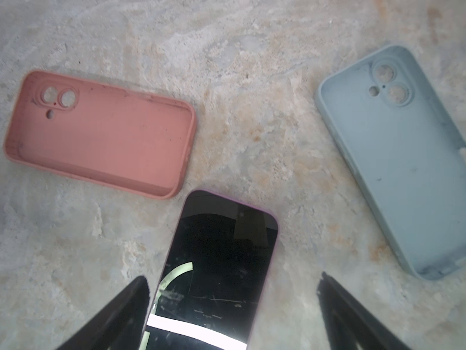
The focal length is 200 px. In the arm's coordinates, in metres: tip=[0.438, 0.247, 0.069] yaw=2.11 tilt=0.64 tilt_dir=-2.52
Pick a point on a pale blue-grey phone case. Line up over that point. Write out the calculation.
Pale blue-grey phone case: at (441, 215)
Where the gripper would land: (236, 263)
Offset right in the image: about 0.146 m
Offset up in the image: about 0.030 m
Image right, in the arm's axes = (cos(yaw), sin(yaw)) = (cos(2.11), sin(2.11)) = (-0.513, 0.858)
Image up, in the arm's axes = (-sin(yaw), cos(yaw)) = (-0.858, -0.513)
Move = offset right * image right + offset up * image up = 0.146 * (-0.513, 0.858) + 0.030 * (-0.858, -0.513) = (-0.101, 0.110) m
Target = tip + move = (0.438, 0.247) + (-0.101, 0.110) = (0.337, 0.357) m
Distance to move = sqrt((-0.101)^2 + 0.110^2) = 0.149 m
Lined up before moving (within 0.02 m)? 0.149 >= 0.02, so no
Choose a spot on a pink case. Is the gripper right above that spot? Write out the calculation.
Pink case: at (115, 140)
Where the gripper would land: (236, 263)
Offset right in the image: about -0.100 m
Offset up in the image: about 0.089 m
Image right, in the arm's axes = (cos(yaw), sin(yaw)) = (cos(2.11), sin(2.11)) = (-0.513, 0.858)
Image up, in the arm's axes = (-sin(yaw), cos(yaw)) = (-0.858, -0.513)
Move = offset right * image right + offset up * image up = -0.100 * (-0.513, 0.858) + 0.089 * (-0.858, -0.513) = (-0.025, -0.131) m
Target = tip + move = (0.438, 0.247) + (-0.025, -0.131) = (0.413, 0.116) m
Distance to move = sqrt((-0.025)^2 + (-0.131)^2) = 0.133 m
Lined up (within 0.02 m)? 0.133 >= 0.02, so no
